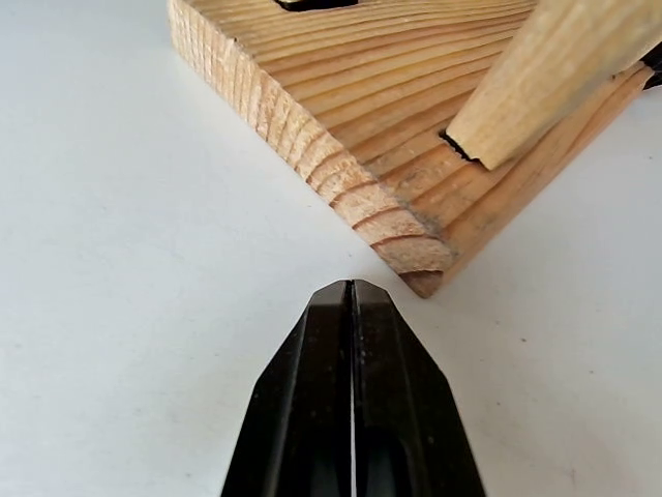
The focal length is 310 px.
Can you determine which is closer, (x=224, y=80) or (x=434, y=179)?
(x=434, y=179)

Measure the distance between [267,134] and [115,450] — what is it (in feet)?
0.387

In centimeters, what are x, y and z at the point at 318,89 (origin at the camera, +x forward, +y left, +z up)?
(11.6, 0.9, 6.6)

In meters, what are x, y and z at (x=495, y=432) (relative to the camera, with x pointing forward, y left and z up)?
(0.093, -0.046, -0.048)

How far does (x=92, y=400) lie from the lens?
8.0 cm

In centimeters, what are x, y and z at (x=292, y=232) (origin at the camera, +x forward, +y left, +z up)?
(11.7, 1.8, 1.4)

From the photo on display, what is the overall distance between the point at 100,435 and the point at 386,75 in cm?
15.2

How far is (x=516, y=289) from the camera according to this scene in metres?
0.119

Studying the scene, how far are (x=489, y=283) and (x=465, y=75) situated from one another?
9.5 centimetres

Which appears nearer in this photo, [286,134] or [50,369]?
[50,369]

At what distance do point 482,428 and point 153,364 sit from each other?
3.77 inches

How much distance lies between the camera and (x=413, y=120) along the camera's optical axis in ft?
0.386

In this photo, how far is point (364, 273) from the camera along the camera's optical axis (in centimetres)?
11.4

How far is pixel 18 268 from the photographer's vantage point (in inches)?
3.66

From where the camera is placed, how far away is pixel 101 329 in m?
0.089

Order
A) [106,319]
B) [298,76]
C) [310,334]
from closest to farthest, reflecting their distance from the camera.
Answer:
[310,334] < [106,319] < [298,76]

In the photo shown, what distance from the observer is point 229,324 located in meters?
0.096

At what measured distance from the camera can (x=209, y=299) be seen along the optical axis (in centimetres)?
9.9

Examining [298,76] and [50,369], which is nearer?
[50,369]

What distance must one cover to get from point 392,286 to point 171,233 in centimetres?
7.9

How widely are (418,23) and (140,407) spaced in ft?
0.638

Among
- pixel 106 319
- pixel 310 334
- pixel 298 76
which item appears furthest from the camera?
pixel 298 76

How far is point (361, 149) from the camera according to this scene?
0.344 ft
